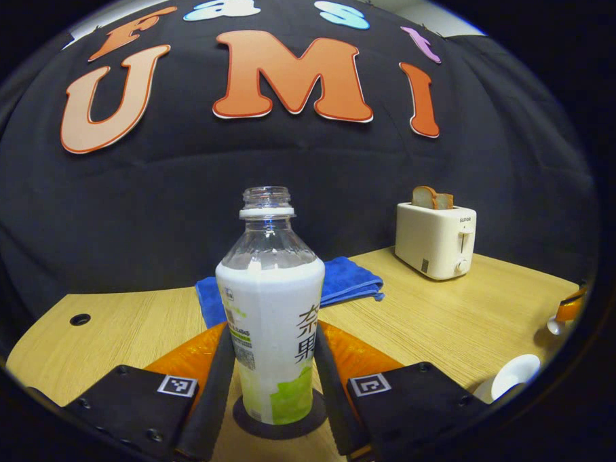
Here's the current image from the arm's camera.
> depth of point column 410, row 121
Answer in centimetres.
48.3 centimetres.
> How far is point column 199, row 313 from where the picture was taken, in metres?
0.337 metres.
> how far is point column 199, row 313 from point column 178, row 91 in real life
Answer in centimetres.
51.3 centimetres.
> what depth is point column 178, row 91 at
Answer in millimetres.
299 millimetres.
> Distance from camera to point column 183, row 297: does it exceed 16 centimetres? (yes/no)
Yes.
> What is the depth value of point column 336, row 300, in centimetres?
35.0 centimetres.
